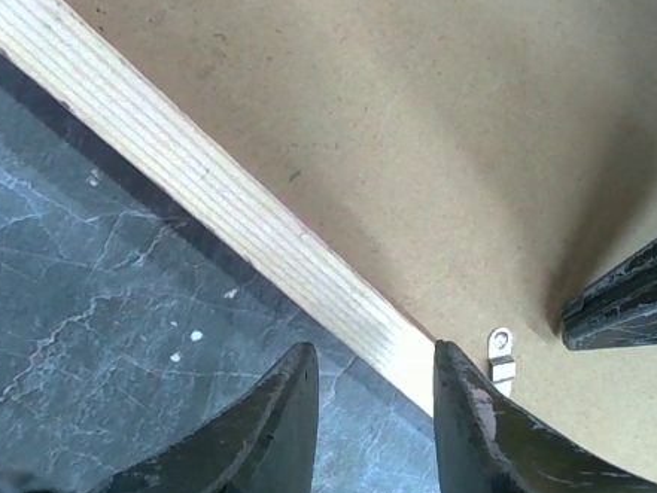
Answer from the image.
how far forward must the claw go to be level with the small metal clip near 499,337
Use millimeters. approximately 26mm
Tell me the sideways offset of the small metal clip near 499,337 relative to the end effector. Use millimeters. right: 37mm
